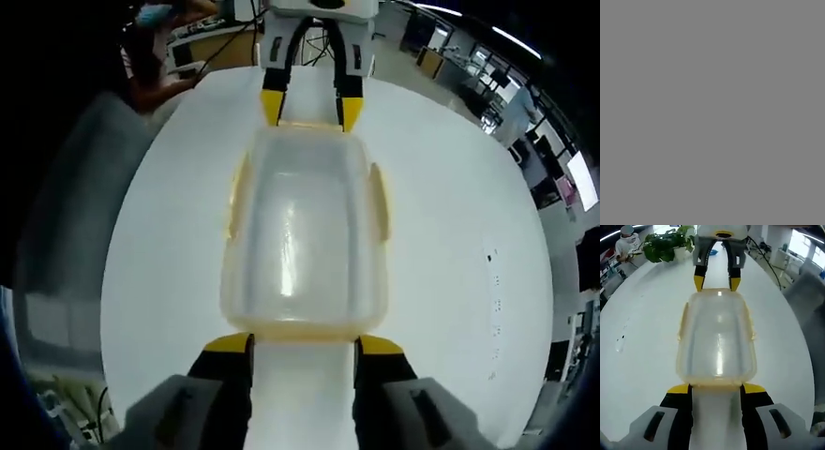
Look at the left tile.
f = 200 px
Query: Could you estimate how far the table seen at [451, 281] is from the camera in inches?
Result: 8.0 inches
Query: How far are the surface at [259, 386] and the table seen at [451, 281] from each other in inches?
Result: 10.3 inches
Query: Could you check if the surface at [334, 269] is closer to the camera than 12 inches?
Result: Yes
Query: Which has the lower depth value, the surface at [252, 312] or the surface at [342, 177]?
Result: The surface at [252, 312]
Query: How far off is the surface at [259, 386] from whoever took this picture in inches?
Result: 6.0 inches
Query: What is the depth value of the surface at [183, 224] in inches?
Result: 7.9 inches
